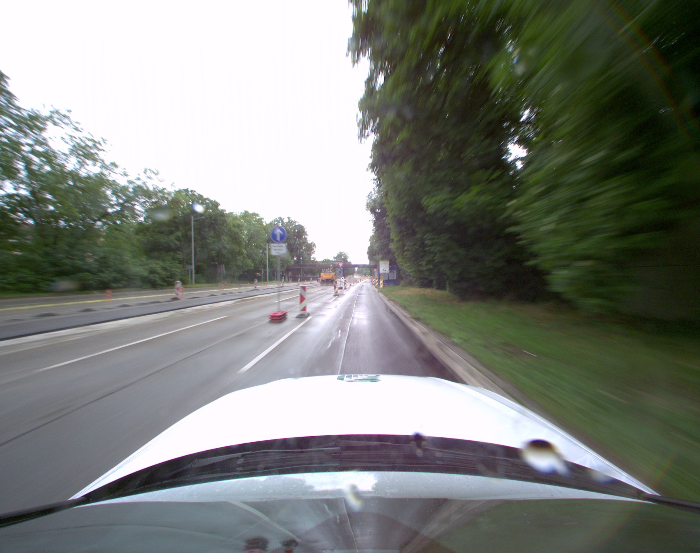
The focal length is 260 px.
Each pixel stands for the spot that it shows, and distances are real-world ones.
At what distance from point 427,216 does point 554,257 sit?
6.73 metres

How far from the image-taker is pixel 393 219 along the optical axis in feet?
38.0

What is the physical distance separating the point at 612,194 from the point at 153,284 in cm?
3950

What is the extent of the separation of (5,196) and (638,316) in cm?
4621

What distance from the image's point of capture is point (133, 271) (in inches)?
1081

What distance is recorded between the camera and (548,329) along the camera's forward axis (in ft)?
19.9

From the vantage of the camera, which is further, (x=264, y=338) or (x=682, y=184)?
(x=264, y=338)

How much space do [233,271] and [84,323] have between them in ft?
146

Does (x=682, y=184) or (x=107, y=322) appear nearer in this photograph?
(x=682, y=184)

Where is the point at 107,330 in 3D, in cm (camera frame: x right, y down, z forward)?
(-778, 172, 823)

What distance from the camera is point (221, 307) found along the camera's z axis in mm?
14031

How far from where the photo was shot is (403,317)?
9402 mm

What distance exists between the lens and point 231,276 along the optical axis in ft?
173

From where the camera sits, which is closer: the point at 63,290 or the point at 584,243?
the point at 584,243

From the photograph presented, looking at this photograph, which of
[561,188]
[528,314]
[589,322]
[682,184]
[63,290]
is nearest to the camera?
[682,184]

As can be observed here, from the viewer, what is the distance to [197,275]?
152ft

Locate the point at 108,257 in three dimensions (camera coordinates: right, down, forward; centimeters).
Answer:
(-2356, -162, 2509)

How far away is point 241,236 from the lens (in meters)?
49.5

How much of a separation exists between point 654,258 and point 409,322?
20.7 feet

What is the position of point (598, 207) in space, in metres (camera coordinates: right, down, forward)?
(3.38, -0.92, 3.64)

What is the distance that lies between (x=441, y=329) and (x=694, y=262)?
6.13 m

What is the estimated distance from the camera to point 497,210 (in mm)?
8014

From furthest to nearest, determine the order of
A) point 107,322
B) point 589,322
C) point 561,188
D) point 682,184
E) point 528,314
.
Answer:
point 107,322 → point 528,314 → point 589,322 → point 561,188 → point 682,184
